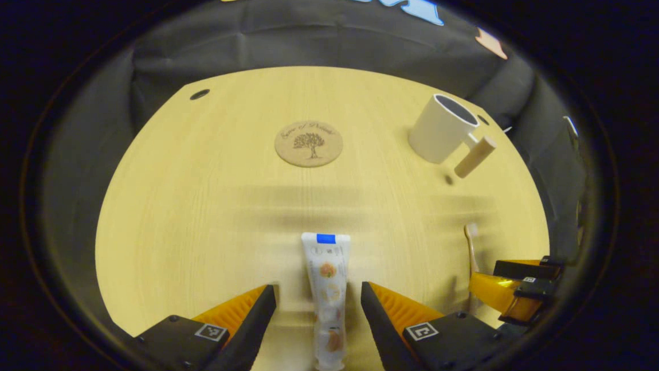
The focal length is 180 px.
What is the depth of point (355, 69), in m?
0.538
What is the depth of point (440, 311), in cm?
15.3
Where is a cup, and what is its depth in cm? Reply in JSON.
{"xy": [447, 123], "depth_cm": 18.7}
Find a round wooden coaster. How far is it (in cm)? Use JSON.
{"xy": [308, 140], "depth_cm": 25.9}
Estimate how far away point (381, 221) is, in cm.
20.7
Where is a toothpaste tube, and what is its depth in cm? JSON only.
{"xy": [330, 328], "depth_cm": 12.8}
